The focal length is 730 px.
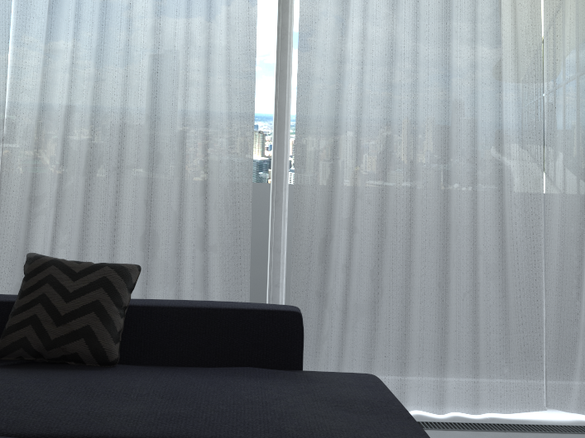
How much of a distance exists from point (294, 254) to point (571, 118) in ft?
4.57

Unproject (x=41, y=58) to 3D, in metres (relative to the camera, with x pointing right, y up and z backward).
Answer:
(-1.13, 0.72, -3.21)

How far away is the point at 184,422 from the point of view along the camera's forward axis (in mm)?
1836

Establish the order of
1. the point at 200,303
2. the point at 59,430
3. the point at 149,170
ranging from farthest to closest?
the point at 149,170
the point at 200,303
the point at 59,430

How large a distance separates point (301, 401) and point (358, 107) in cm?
153

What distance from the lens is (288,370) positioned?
2564 millimetres

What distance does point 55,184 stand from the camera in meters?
3.20

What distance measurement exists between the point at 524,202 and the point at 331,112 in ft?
3.09

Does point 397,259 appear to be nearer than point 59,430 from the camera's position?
No

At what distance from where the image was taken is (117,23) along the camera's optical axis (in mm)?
3229

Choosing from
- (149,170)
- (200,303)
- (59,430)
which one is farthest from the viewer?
(149,170)

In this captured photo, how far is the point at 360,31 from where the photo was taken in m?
3.23

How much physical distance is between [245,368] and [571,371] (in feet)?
5.27

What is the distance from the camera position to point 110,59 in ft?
10.5

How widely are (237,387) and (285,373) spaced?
29cm

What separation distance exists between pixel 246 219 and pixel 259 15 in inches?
38.0

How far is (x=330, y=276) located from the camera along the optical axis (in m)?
3.22

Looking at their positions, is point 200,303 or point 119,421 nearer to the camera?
point 119,421

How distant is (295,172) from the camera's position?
3204 millimetres

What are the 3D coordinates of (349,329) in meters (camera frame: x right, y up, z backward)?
(0.25, -0.47, -3.24)

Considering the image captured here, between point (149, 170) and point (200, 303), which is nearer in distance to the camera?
point (200, 303)

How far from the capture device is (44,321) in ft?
7.79

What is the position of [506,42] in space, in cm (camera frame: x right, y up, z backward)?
(97, 80, -330)
